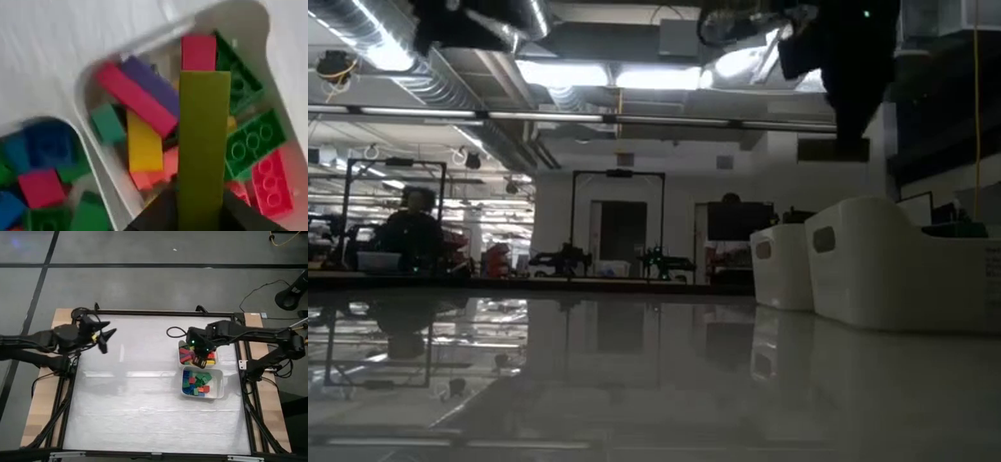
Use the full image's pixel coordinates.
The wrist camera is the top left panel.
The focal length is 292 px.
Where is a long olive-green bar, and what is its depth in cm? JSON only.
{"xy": [201, 172], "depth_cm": 8.9}
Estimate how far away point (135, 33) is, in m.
0.25
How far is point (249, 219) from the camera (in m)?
0.08
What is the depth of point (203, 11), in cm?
18.8
